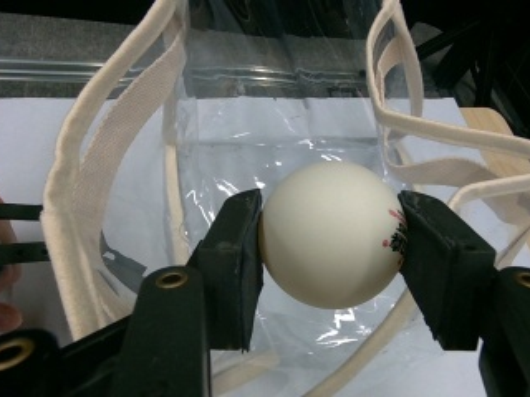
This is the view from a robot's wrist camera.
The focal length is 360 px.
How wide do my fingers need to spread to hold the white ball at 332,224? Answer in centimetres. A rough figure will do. 4 cm
